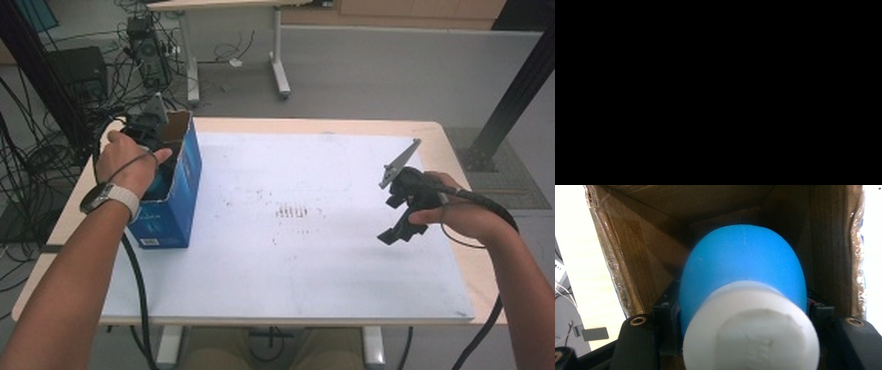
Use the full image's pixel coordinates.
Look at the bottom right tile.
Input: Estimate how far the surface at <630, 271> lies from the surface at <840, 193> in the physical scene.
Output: 9.3 centimetres
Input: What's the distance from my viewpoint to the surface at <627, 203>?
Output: 8.2 centimetres
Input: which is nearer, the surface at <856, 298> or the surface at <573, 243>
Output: the surface at <856, 298>
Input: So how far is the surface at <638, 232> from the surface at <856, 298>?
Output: 10.3 centimetres
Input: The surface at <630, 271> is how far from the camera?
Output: 7.7 centimetres
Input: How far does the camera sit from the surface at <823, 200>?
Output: 7.5 centimetres
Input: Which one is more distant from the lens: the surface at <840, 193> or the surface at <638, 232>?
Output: the surface at <638, 232>
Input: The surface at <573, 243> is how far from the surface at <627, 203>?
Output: 25.5 centimetres
